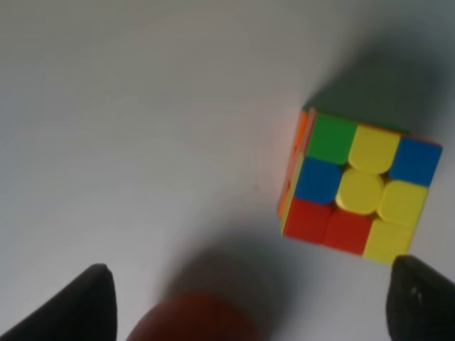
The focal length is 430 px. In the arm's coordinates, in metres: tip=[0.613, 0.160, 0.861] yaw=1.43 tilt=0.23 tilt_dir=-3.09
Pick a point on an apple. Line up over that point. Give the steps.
Apple: pixel (193, 323)
Spot straight below the gripper: (246, 184)
Gap right in the image ≈ -0.025 m
Gap up in the image ≈ -0.055 m
Image right, in the arm's axes = (cos(yaw), sin(yaw)) = (cos(1.43), sin(1.43)) = (0.140, 0.990)
Image up, in the arm's axes = (-sin(yaw), cos(yaw)) = (-0.990, 0.140)
Move = gap right * image right + gap up * image up = -0.025 * (0.140, 0.990) + (-0.055) * (-0.990, 0.140) = (0.051, -0.032) m
New position = tip + move = (0.613, 0.160) + (0.051, -0.032) = (0.664, 0.128) m
Length of the move = sqrt(0.051^2 + (-0.032)^2) = 0.060 m
Lined up before the move (within 0.02 m)? 0.060 >= 0.02, so no
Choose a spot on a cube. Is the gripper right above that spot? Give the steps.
Cube: pixel (359, 187)
Spot straight below the gripper: (246, 184)
Gap right in the image ≈ 0.051 m
Gap up in the image ≈ 0.011 m
Image right, in the arm's axes = (cos(yaw), sin(yaw)) = (cos(1.43), sin(1.43)) = (0.140, 0.990)
Image up, in the arm's axes = (-sin(yaw), cos(yaw)) = (-0.990, 0.140)
Move = gap right * image right + gap up * image up = 0.051 * (0.140, 0.990) + 0.011 * (-0.990, 0.140) = (-0.004, 0.052) m
New position = tip + move = (0.613, 0.160) + (-0.004, 0.052) = (0.609, 0.212) m
Length of the move = sqrt((-0.004)^2 + 0.052^2) = 0.052 m
Lined up (within 0.02 m)? 0.052 >= 0.02, so no
